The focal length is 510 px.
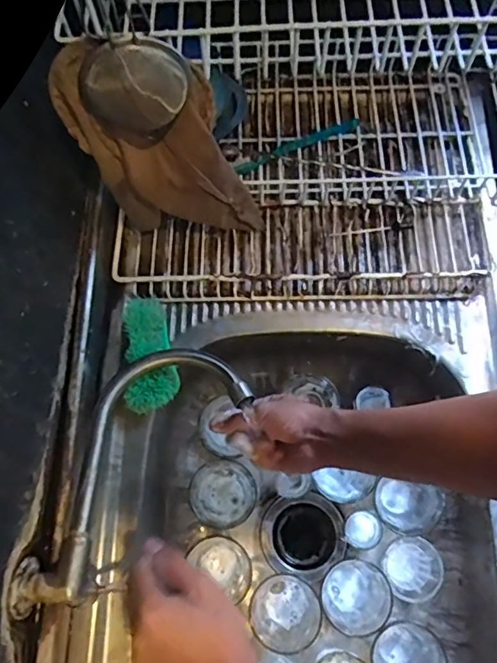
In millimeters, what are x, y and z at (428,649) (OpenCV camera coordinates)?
(206, 364, 585)

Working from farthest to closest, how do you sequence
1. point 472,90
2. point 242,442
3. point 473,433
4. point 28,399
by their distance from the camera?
point 472,90, point 242,442, point 28,399, point 473,433

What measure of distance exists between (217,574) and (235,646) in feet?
0.778

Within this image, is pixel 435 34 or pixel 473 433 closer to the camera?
pixel 473 433

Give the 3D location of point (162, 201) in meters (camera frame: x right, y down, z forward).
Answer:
(-0.089, -0.135, 0.530)

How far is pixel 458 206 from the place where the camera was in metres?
0.638

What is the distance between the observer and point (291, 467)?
0.524 meters

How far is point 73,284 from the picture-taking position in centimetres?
54.8

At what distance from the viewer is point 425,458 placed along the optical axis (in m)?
0.402

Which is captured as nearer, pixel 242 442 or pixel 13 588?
pixel 13 588

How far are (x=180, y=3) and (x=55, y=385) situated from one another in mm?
389

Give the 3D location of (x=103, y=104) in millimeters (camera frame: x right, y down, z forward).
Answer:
(-121, -189, 426)

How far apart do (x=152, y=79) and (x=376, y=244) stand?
0.327 m

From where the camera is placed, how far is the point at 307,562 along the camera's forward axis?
2.164 ft

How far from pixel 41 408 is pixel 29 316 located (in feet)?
0.301

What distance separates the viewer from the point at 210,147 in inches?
19.38

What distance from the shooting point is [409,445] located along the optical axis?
41.0 centimetres

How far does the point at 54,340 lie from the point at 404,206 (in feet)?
1.443

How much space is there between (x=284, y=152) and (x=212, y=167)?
0.188 metres

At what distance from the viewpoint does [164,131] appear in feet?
1.548

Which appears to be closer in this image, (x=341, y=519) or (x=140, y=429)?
(x=140, y=429)

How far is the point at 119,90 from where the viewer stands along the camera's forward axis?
41.8 centimetres

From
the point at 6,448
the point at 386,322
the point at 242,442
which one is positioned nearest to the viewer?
the point at 6,448
